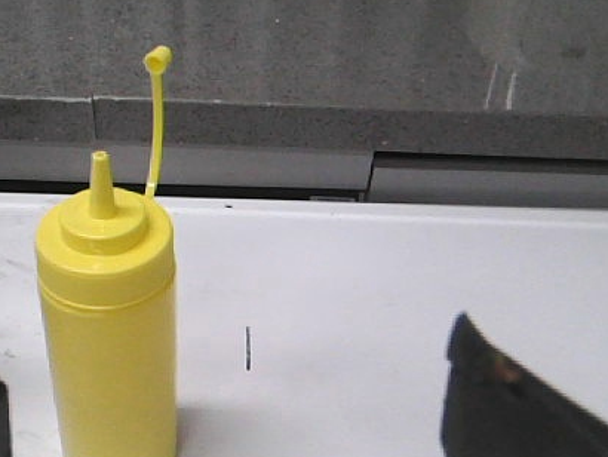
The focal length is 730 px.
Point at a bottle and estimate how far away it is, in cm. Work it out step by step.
Pixel: (107, 239)
Edge pixels: (39, 276), (174, 273)
Size in the image = sqrt((174 - 39)^2 + (276 - 273)^2) = 135 px
True size: about 5.8 cm
Distance = focal length * true size / size in the image = 730 * 5.8 / 135 = 31.4 cm
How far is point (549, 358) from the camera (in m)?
0.479
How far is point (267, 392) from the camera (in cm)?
45.2
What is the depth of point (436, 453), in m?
0.420
